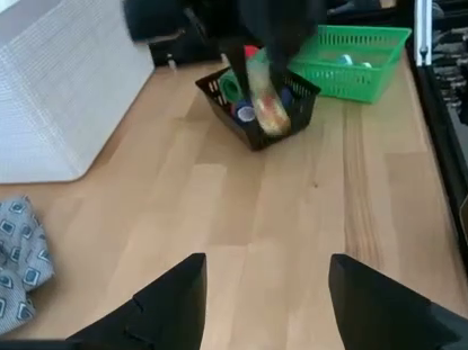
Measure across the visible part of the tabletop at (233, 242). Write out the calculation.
Actual span: about 43.9 cm
Endpoints: (37, 293), (442, 189)
Apparent span = sqrt((442 - 37)^2 + (293 - 189)^2) = 418 px
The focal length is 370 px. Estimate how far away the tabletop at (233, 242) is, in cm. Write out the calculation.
Distance = focal length * actual span / apparent span = 370 * 43.9 / 418 = 38.9 cm
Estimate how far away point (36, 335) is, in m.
0.347
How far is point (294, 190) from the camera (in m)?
0.412
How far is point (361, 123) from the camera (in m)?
0.471
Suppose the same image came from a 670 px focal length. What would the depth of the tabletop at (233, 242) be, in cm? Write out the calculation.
Distance = focal length * actual span / apparent span = 670 * 43.9 / 418 = 70.4 cm
